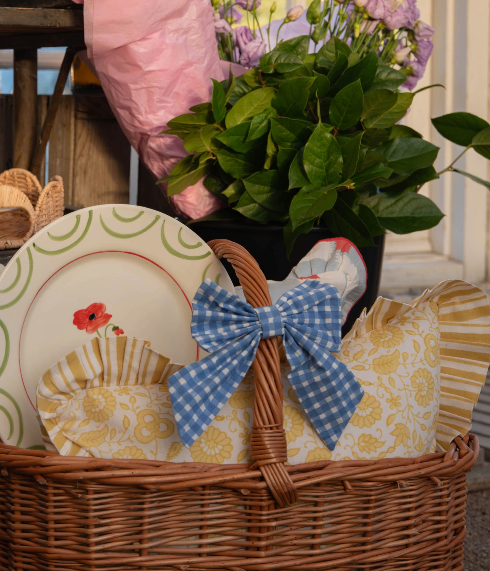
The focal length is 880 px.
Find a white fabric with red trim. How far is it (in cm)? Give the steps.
Position in the image: (327, 271)
Opposite edges: (235, 288), (365, 267)
Size in pixels = √((365 − 235)² + (288 − 267)²) = 132 px
Real size ≈ 13.3 cm
Distance = focal length × real size / size in pixels = 880 × 13.3 / 132 = 88.7 cm
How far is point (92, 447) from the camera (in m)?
0.741
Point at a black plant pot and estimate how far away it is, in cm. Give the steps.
Position in the image: (278, 258)
Opposite edges: (192, 224), (379, 281)
Size in pixels = √((379 − 192)² + (281 − 224)²) = 195 px
Real size ≈ 24.7 cm
Distance = focal length × real size / size in pixels = 880 × 24.7 / 195 = 111.5 cm
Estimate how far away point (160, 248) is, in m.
0.877
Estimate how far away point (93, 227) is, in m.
0.838
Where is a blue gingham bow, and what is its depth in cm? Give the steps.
Position in the image: (240, 346)
Opposite edges: (170, 377), (338, 349)
Size in pixels = √((338 − 170)² + (377 − 349)²) = 170 px
Real size ≈ 14.6 cm
Distance = focal length × real size / size in pixels = 880 × 14.6 / 170 = 75.6 cm
